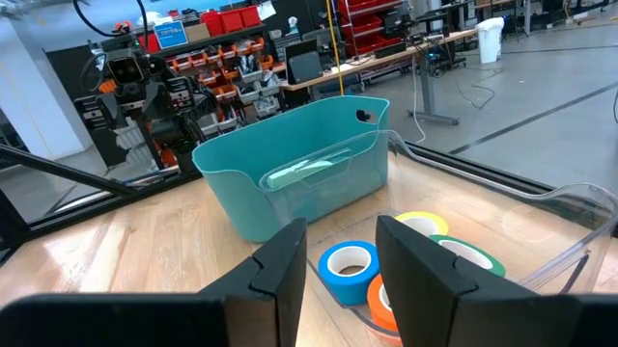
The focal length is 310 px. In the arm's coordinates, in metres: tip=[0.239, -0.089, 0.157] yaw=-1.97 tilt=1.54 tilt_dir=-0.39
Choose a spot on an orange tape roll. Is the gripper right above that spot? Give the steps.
Orange tape roll: pixel (382, 317)
Spot straight below the gripper: below the image
Error right in the image ~ 0.012 m
Error up in the image ~ 0.088 m
Image right, in the arm's axes = (cos(yaw), sin(yaw)) = (cos(-1.97), sin(-1.97)) = (-0.389, -0.921)
Image up, in the arm's axes = (-sin(yaw), cos(yaw)) = (0.921, -0.389)
Move = error right * image right + error up * image up = 0.012 * (-0.389, -0.921) + 0.088 * (0.921, -0.389) = (0.076, -0.045) m
Goal = tip + move = (0.239, -0.089) + (0.076, -0.045) = (0.315, -0.134) m
Length of the move = sqrt(0.076**2 + (-0.045)**2) = 0.088 m
Lined up (within 0.02 m)? 0.088 >= 0.02, so no
